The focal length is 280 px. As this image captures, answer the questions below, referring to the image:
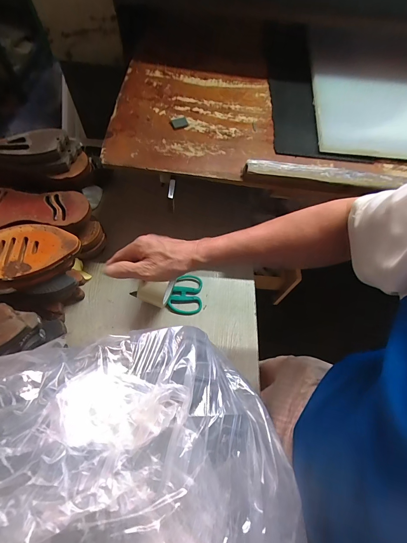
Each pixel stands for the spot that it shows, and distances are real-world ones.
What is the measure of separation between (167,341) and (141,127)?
0.473m

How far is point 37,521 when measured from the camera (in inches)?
7.09

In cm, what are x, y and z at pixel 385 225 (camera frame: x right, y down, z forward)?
(18.9, -4.8, 29.3)

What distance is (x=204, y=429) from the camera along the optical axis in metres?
0.234

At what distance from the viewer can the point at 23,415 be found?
0.210 m

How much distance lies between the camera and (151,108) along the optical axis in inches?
23.37

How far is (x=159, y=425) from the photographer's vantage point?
221 mm

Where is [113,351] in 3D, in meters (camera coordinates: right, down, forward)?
(-0.082, 0.073, 0.257)

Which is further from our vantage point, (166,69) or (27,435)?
(166,69)

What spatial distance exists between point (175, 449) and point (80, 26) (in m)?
0.889

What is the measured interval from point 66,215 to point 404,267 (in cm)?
53.7

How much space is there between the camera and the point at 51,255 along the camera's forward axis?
1.554ft

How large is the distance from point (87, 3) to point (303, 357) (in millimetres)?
873

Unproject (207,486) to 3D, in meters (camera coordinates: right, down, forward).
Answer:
(0.003, 0.162, 0.213)

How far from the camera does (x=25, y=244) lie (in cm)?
48.3

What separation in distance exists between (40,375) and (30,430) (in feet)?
0.138

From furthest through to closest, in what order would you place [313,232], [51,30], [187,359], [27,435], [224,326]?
[51,30], [224,326], [313,232], [187,359], [27,435]

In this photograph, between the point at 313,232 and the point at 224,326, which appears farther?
the point at 224,326

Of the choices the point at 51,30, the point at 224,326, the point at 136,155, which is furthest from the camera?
the point at 51,30

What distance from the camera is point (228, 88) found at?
0.635 meters

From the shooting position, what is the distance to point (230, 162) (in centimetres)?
54.5

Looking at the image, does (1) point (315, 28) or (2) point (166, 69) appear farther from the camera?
(2) point (166, 69)
